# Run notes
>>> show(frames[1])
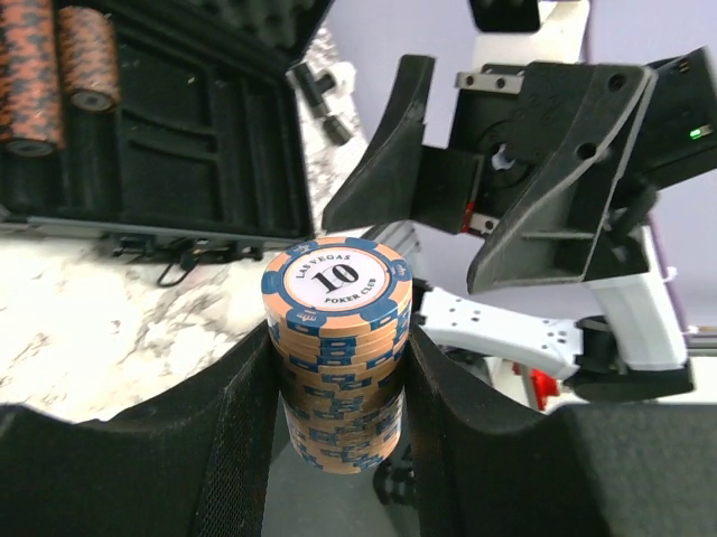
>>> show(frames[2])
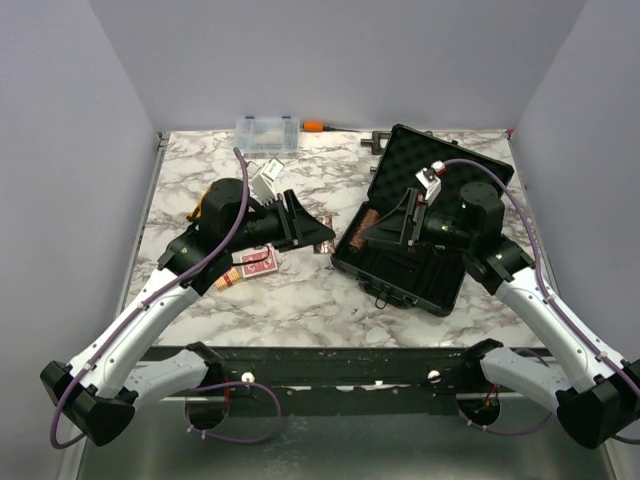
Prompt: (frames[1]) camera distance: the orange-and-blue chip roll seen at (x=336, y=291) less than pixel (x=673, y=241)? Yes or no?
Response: yes

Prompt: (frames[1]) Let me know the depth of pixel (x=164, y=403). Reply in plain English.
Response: Relative to the camera, pixel (x=164, y=403) sits at a depth of 0.080m.

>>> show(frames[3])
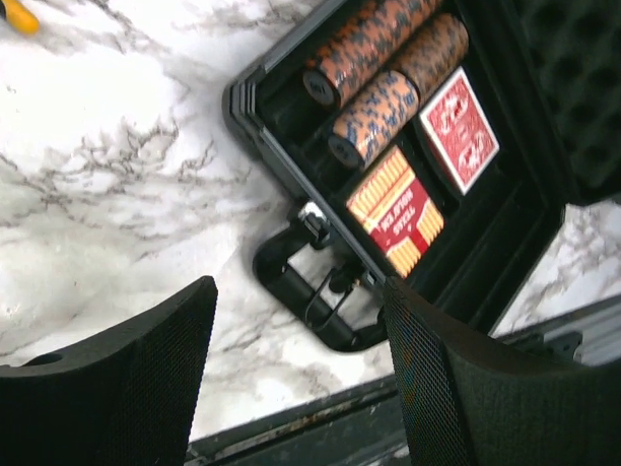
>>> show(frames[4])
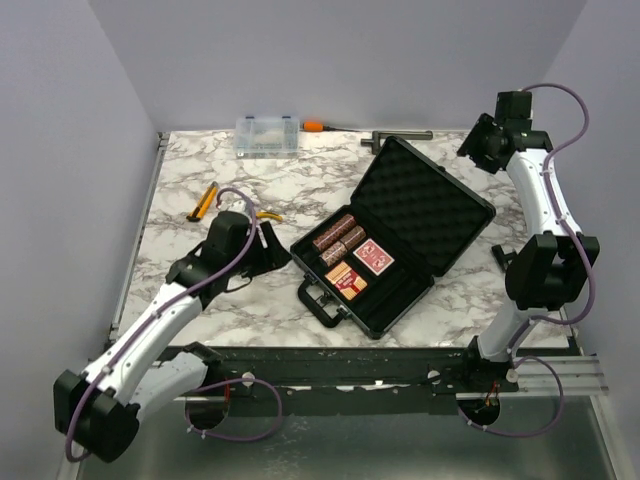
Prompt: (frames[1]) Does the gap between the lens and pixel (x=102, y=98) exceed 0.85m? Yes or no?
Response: no

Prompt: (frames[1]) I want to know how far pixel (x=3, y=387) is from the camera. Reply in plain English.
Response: Measured from the camera, pixel (x=3, y=387) is 0.318m away.

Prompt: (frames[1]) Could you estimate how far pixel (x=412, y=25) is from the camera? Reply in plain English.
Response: The distance from the camera to pixel (x=412, y=25) is 0.673m.

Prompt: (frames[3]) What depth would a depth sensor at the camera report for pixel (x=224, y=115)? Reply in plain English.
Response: The distance between the lens and pixel (x=224, y=115) is 0.265m.

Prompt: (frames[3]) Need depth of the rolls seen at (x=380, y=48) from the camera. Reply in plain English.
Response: The rolls seen at (x=380, y=48) has a depth from the camera of 0.271m.

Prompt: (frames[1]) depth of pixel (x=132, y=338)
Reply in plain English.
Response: Measured from the camera, pixel (x=132, y=338) is 0.399m away.

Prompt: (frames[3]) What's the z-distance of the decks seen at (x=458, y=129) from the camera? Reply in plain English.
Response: The decks seen at (x=458, y=129) appears at a camera distance of 0.347m.

